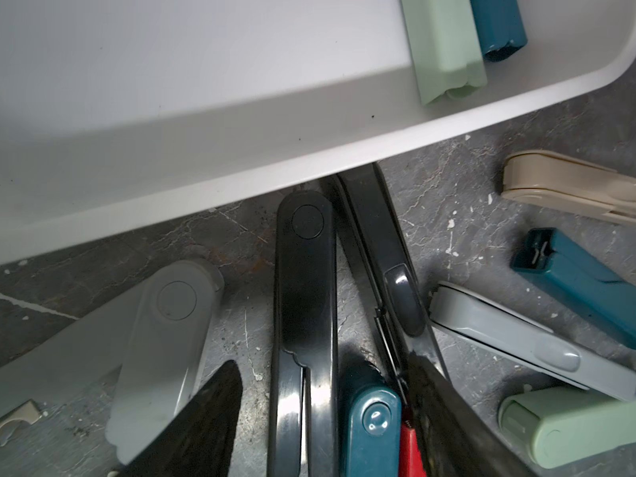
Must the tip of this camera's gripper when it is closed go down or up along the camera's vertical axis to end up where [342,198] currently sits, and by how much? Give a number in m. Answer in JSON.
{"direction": "up", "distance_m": 0.066}

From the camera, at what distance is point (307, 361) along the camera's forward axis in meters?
0.134

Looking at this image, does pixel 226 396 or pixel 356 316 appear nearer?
pixel 226 396

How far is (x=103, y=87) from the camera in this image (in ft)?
0.450

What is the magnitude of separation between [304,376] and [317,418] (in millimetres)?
20

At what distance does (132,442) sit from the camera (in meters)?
0.121

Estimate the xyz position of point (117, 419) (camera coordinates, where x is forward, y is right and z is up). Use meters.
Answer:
(0.120, -0.086, -0.073)

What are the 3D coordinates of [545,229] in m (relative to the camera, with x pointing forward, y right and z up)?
(0.180, 0.158, 0.006)

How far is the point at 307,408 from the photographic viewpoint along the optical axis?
0.440ft

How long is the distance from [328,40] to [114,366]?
194mm

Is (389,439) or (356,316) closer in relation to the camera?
(389,439)

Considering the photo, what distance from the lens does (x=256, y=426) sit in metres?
0.159

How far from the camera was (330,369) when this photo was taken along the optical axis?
0.135 meters

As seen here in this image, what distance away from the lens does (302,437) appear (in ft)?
0.437

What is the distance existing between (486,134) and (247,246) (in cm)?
18.3

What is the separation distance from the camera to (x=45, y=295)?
0.137 meters

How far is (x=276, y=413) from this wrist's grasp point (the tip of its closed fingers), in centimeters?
5.2

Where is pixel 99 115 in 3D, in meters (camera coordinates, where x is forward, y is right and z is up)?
(0.137, -0.111, 0.059)

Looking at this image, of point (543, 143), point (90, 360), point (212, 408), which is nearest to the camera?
point (212, 408)

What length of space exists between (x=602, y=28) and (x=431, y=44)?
0.263 ft

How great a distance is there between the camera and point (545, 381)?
19.9 cm

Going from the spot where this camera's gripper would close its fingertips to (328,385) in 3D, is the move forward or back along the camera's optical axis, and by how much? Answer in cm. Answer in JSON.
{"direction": "forward", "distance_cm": 3.8}

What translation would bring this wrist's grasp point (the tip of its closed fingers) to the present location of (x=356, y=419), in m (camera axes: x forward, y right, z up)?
(0.044, 0.017, -0.040)

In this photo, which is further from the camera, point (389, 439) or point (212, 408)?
point (389, 439)

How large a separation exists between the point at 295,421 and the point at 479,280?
148mm

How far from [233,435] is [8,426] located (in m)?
0.141

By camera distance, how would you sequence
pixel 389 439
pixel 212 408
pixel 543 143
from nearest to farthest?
pixel 212 408 < pixel 389 439 < pixel 543 143
